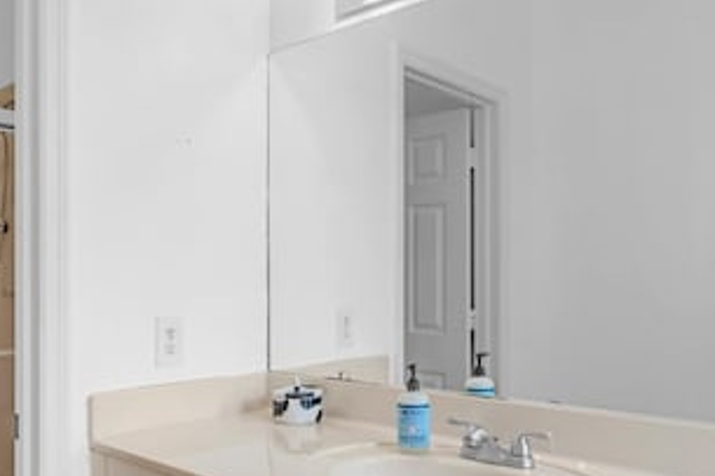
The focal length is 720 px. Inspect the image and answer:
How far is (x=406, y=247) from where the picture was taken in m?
1.72

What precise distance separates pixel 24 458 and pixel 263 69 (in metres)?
1.14

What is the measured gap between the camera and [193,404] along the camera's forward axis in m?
1.72

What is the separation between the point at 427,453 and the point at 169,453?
52cm

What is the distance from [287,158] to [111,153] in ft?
1.69

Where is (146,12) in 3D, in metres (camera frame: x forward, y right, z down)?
(1.67, -0.49, -0.52)

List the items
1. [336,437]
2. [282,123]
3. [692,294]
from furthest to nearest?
[282,123]
[336,437]
[692,294]

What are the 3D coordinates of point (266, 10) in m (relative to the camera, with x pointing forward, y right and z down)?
(1.98, -0.25, -0.61)

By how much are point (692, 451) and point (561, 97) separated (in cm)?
72

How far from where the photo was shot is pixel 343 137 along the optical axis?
6.15 feet

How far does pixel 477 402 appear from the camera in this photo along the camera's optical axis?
5.12ft

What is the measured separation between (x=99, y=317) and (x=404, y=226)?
28.6 inches

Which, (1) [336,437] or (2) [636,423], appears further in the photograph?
(1) [336,437]

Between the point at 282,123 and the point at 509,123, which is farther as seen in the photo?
the point at 282,123

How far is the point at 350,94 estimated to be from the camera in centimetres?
186

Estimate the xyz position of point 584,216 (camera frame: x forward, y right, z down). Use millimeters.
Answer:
(1471, 446, -39)

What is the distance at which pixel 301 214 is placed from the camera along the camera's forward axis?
192cm

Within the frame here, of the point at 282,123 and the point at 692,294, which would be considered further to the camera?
the point at 282,123

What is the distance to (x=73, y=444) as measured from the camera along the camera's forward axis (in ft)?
4.85

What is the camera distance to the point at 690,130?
135 centimetres

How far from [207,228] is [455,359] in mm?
686

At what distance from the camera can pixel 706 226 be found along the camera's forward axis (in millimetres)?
1332

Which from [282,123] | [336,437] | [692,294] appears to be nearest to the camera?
[692,294]
